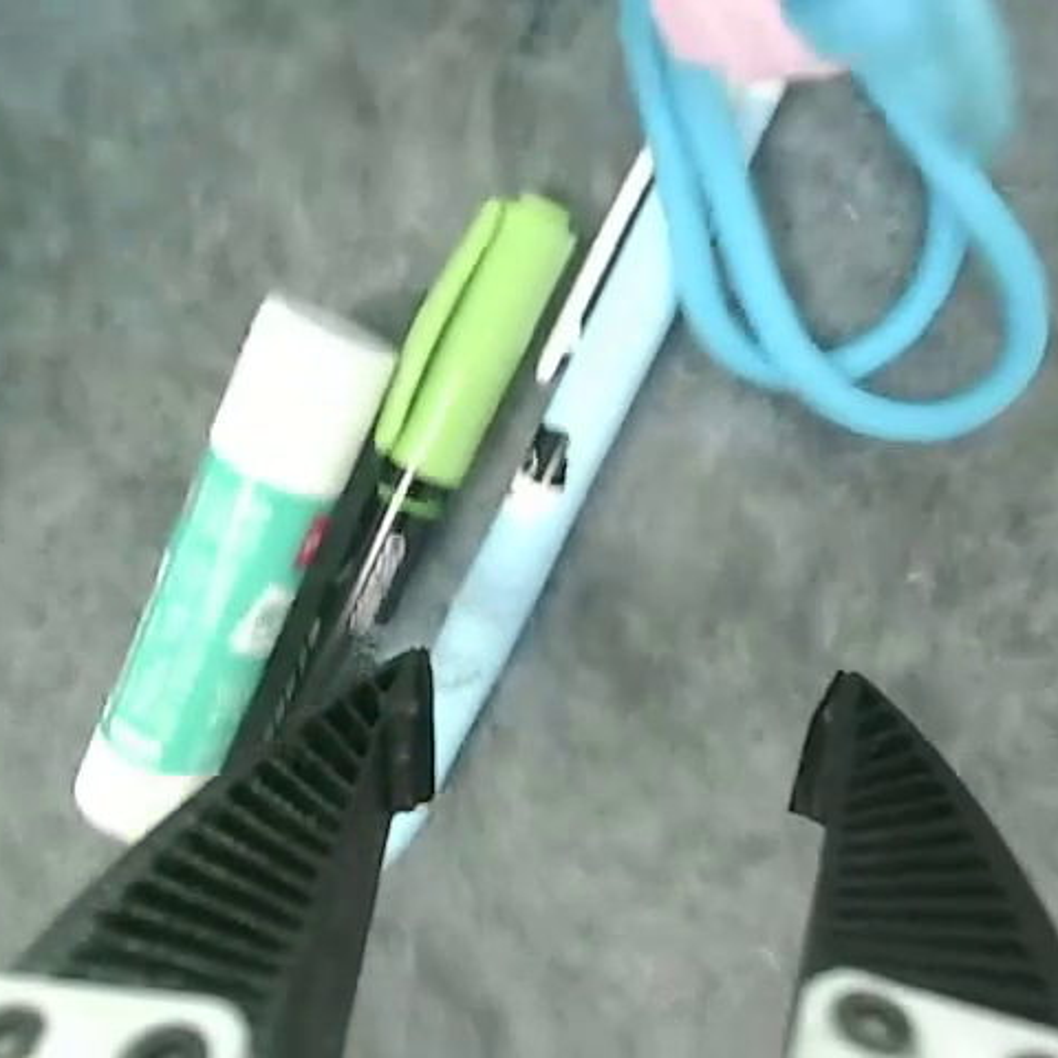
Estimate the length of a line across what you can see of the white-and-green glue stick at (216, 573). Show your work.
Physical size ≈ 1.9 cm
Endpoints: (164, 553), (291, 602)
Size in pixels = √((291 - 164)² + (602 - 553)²) = 136 px
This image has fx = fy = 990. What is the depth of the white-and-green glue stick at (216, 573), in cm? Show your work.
Depth = focal length · physical size / size in pixels = 990 · 1.9 / 136 = 13.8 cm
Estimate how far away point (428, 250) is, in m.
0.147
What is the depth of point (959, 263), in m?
0.147
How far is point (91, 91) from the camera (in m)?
0.141
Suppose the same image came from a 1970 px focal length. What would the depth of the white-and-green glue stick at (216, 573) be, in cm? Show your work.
Depth = focal length · physical size / size in pixels = 1970 · 1.9 / 136 = 27.5 cm
